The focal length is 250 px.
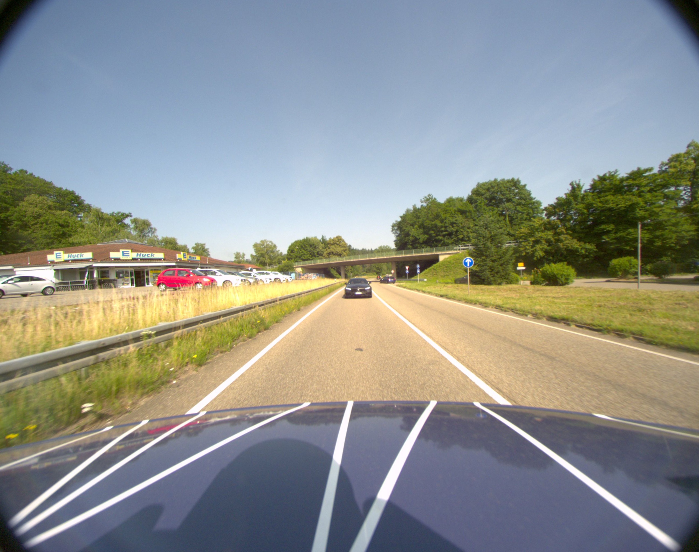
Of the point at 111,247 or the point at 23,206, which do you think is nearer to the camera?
the point at 111,247

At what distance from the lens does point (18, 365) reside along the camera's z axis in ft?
11.7

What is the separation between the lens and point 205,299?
10189 mm

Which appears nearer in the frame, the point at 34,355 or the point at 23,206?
the point at 34,355

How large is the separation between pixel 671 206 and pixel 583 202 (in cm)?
779

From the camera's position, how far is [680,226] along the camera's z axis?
1108 inches

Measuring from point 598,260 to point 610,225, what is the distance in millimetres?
5985

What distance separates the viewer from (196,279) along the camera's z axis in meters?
15.9

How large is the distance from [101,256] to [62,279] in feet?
13.7

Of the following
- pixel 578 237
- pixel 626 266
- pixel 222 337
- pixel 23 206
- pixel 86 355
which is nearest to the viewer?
pixel 86 355

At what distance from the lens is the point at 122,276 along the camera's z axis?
29673mm

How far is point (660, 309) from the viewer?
8.28 meters

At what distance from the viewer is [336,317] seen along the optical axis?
32.9 ft

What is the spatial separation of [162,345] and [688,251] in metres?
54.0

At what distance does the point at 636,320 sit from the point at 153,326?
12.2m

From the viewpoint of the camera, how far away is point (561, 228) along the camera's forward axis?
3512 centimetres

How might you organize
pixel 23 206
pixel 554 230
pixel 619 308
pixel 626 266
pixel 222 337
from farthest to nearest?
pixel 23 206 > pixel 554 230 > pixel 626 266 > pixel 619 308 > pixel 222 337

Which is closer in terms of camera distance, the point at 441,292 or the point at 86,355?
the point at 86,355

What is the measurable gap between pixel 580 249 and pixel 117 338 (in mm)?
45312

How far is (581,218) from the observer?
3337 centimetres

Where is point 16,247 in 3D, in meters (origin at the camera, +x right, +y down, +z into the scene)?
(-71.42, -6.66, 52.47)

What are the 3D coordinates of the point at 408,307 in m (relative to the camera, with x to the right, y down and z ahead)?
(2.96, 1.47, 12.55)

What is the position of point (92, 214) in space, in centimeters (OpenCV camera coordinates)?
(-6104, -1501, 5791)
